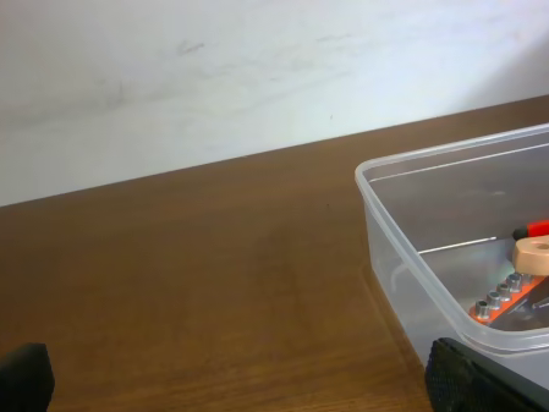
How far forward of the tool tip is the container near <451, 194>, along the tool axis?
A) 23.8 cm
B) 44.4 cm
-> A
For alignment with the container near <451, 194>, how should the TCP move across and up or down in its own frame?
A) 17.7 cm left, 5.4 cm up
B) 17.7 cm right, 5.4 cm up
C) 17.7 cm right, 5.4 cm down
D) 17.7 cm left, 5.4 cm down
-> C
